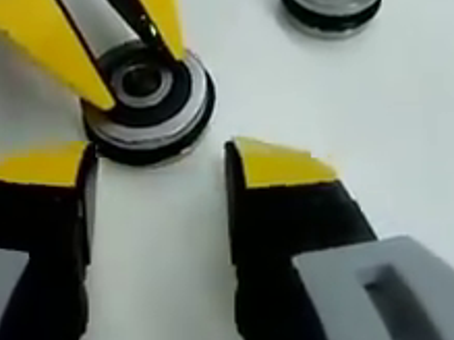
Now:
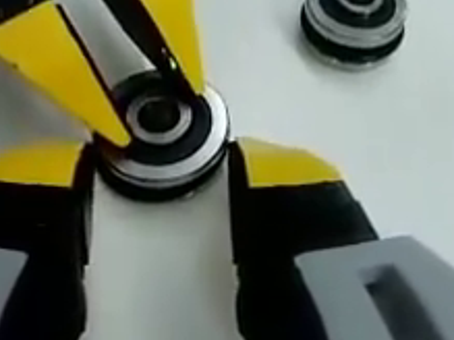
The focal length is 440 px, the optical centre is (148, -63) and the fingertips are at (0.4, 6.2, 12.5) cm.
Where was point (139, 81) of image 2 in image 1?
[124, 51]
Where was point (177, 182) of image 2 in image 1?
[159, 143]
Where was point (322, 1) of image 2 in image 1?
out of view
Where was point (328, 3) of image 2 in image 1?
out of view
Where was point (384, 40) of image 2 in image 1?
[361, 7]
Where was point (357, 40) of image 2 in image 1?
[334, 8]
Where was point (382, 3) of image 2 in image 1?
out of view
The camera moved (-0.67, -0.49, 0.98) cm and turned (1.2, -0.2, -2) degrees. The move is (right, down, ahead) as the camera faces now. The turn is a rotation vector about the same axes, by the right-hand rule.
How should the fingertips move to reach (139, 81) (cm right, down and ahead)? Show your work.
Match in image 1: (124, 51)
Lens distortion: too large to triangulate
Depth ≈ 13.8 cm
Right of the camera ≈ -0.3 cm
Down from the camera ≈ 4.7 cm
From the fingertips = (right, down, depth) - fingertips = (-0.3, 4.7, 13.8) - (0.4, 6.2, 12.5) = (-0.7, -1.5, 1.3) cm
Is that point where the fingertips would close? maybe
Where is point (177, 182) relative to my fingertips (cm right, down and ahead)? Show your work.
Match in image 1: (159, 143)
Lens distortion: too large to triangulate
Depth ≈ 11.3 cm
Right of the camera ≈ 0.8 cm
Down from the camera ≈ 7.1 cm
From the fingertips = (right, down, depth) - fingertips = (0.8, 7.1, 11.3) - (0.4, 6.2, 12.5) = (0.4, 0.9, -1.2) cm
Is that point where the fingertips would close? yes
